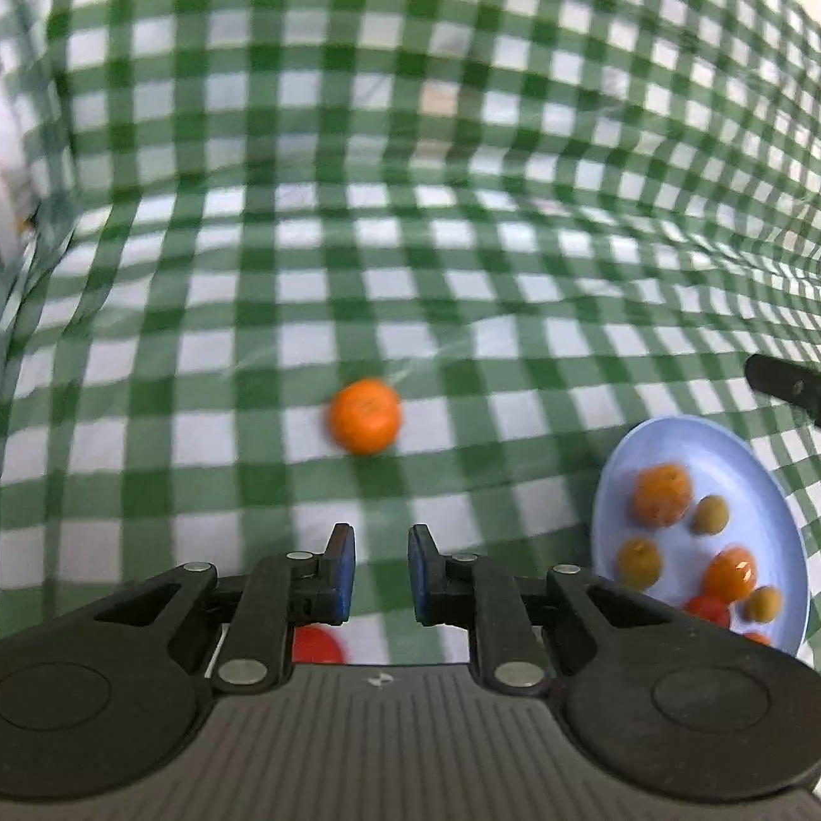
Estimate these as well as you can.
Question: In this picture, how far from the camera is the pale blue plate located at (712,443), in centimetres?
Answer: It's 27.4 cm away.

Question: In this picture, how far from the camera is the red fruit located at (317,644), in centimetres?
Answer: It's 18.0 cm away.

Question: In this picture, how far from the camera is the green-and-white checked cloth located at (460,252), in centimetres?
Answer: It's 35.8 cm away.

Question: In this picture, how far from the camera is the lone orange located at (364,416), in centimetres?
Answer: It's 23.8 cm away.

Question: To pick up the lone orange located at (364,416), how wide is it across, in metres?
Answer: The lone orange located at (364,416): about 0.041 m.

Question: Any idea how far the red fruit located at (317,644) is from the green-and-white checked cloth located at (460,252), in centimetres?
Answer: Looks like 30.3 cm.

